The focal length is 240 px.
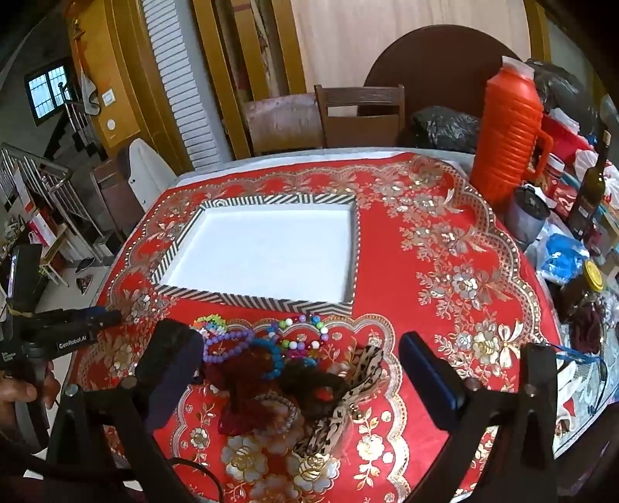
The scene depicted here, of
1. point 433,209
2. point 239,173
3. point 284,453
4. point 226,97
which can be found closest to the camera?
point 284,453

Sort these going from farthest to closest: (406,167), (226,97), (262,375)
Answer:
1. (226,97)
2. (406,167)
3. (262,375)

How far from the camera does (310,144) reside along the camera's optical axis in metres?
1.020

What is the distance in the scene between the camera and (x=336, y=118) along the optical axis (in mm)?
857

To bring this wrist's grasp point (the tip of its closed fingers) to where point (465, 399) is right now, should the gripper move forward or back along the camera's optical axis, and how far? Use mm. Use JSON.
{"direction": "back", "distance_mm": 73}

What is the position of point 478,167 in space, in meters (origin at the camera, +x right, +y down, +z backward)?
(0.364, -0.196, -0.347)

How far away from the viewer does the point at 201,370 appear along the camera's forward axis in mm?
269

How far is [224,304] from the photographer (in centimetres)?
34.2

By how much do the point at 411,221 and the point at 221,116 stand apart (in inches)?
49.47

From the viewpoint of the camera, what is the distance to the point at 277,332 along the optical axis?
0.973 ft

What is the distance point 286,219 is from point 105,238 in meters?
2.339

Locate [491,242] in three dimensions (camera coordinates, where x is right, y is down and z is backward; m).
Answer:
(0.356, -0.040, -0.329)

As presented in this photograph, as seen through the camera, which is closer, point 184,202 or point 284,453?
point 284,453

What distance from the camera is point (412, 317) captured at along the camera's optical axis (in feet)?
0.934

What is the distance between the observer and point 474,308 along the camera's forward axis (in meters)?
0.270

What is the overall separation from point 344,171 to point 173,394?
0.581 meters

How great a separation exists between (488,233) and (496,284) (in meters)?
0.111

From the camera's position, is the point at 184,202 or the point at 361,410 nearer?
the point at 361,410

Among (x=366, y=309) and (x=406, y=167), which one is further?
(x=406, y=167)

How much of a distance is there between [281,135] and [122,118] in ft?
2.988

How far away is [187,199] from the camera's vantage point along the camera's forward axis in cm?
59.3

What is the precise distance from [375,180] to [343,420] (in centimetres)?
49.2

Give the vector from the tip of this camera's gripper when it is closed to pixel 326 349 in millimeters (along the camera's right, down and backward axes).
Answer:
(32, 69, -148)

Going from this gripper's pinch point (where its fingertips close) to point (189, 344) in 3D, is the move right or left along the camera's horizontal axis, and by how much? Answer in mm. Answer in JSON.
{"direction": "left", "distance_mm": 48}

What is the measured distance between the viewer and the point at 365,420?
21.2 centimetres

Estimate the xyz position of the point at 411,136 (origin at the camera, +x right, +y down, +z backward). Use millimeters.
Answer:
(463, -527, -789)

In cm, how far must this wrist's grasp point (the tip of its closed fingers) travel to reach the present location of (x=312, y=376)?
14.0
